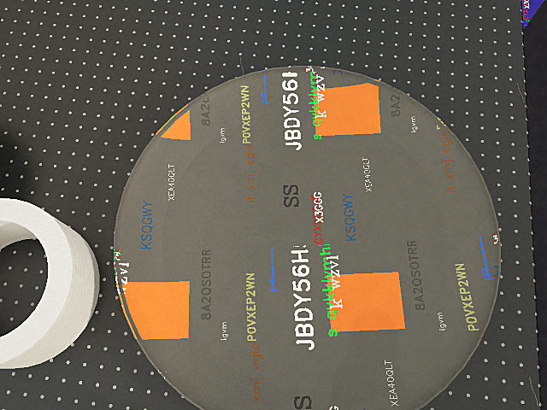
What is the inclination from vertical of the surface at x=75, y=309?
0 deg
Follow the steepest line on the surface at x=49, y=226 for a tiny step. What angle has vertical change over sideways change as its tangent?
0 deg
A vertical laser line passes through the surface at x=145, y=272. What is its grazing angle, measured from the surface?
74 deg
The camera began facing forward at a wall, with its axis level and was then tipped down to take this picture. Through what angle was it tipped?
72 deg
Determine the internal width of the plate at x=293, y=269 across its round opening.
26.5 cm
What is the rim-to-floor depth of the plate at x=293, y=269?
1.4 cm
